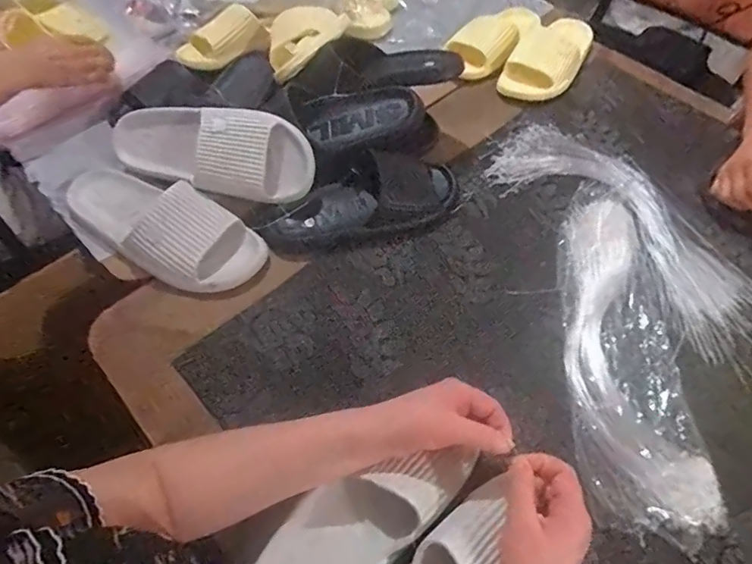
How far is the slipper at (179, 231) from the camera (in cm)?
64.6
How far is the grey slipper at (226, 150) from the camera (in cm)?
66.4
